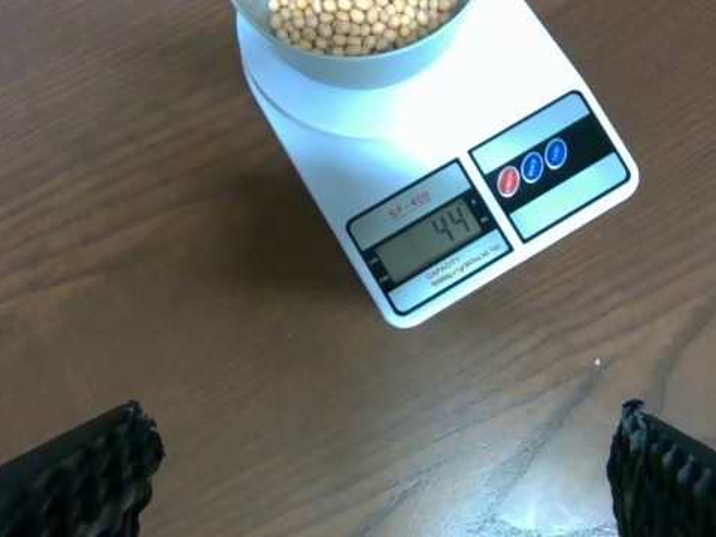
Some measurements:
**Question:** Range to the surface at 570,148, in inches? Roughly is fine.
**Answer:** ~9in.

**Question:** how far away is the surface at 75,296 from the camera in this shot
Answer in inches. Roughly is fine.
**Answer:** ~11in.

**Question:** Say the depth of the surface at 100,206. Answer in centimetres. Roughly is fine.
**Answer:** ~28cm.

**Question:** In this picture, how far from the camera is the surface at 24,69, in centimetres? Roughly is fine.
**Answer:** ~31cm.

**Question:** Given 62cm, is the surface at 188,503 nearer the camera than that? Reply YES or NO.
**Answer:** YES.

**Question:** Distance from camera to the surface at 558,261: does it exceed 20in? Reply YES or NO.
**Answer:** NO.

